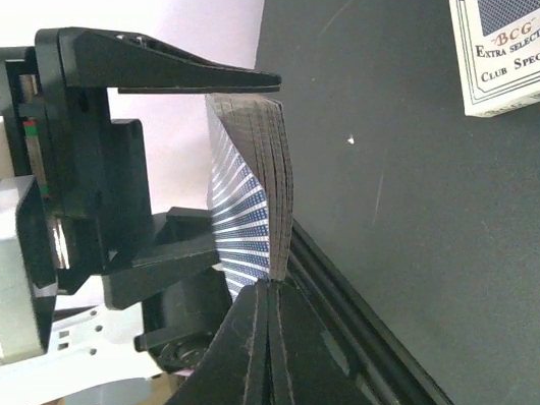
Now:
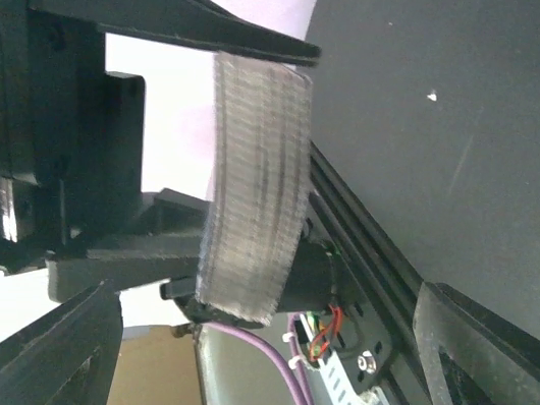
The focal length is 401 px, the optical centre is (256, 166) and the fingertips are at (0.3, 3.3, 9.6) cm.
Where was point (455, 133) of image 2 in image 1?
[372, 169]
